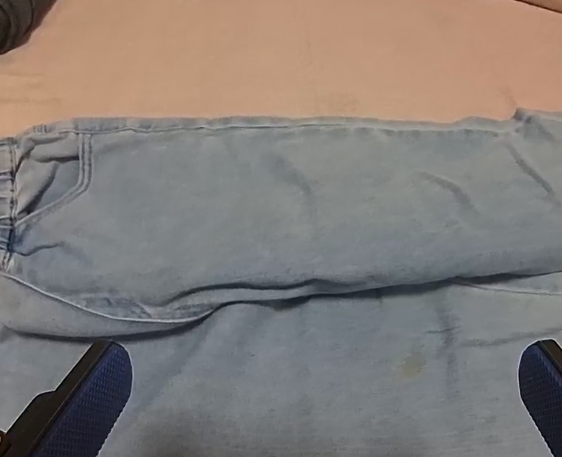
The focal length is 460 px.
Give the pixel coordinates of the light blue denim pants.
Answer:
(299,220)
180 mm — is the pink-sheeted bed at (253,31) closer than that to the camera? Reply YES or NO.
Answer:
NO.
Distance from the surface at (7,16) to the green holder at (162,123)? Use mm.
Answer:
No green holder visible.
What distance separates the surface at (413,424) from the camera? Use mm.
Answer:
207
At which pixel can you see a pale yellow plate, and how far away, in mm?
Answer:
No pale yellow plate in this image.
